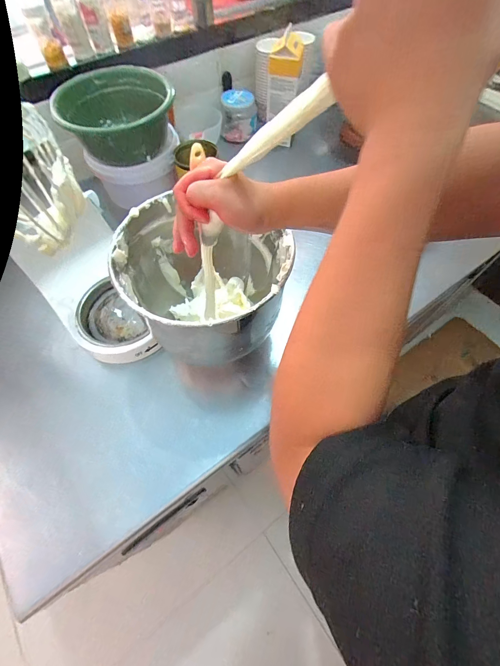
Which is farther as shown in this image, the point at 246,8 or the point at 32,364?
the point at 246,8

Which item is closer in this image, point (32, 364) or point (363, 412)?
point (363, 412)

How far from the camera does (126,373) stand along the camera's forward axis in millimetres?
523

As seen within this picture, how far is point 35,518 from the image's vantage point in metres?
0.417

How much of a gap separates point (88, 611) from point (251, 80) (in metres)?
1.759

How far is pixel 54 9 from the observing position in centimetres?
52.8

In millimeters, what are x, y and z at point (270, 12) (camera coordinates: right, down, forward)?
(52, -837, 770)

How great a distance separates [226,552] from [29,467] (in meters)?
1.094

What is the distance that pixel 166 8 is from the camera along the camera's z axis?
617mm

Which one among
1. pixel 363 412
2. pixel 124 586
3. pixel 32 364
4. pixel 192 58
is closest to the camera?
pixel 363 412

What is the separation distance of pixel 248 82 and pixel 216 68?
133 mm

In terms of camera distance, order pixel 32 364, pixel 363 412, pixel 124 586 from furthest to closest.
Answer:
1. pixel 124 586
2. pixel 32 364
3. pixel 363 412

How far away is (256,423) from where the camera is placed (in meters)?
0.495

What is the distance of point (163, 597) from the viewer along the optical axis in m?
1.079

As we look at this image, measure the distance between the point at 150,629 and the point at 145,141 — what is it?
4.884 feet

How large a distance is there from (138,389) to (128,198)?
1.501 feet

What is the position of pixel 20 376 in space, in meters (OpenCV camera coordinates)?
(-0.419, 0.079, 0.540)

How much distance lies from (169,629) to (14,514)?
1.011 m

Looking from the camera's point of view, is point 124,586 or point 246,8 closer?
point 246,8

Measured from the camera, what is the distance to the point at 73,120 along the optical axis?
634 mm

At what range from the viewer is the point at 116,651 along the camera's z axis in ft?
3.242

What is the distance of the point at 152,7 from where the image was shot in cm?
59.9

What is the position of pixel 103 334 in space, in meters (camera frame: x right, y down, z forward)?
(-0.269, 0.002, 0.543)
